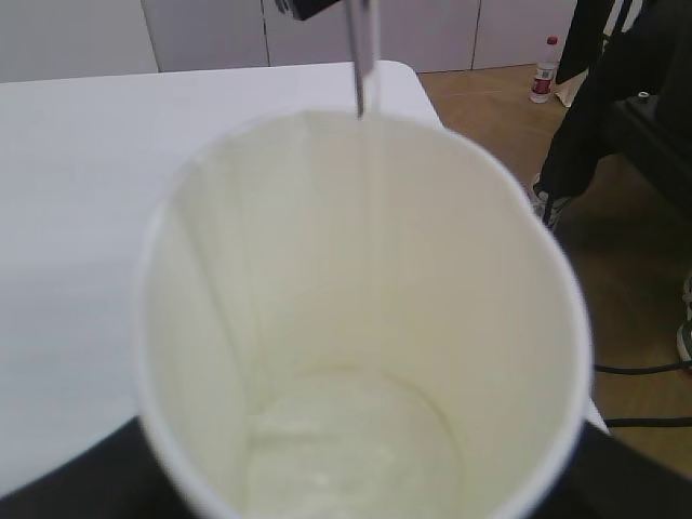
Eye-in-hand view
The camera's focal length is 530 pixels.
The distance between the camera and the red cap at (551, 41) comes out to 177 cm.
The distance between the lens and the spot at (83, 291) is 29 cm.
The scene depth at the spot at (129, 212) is 34 cm.
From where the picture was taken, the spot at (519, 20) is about 183 cm away.
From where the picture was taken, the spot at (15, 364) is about 25 cm away.
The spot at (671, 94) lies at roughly 31 cm from the camera.
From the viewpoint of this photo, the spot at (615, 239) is 132 cm away.
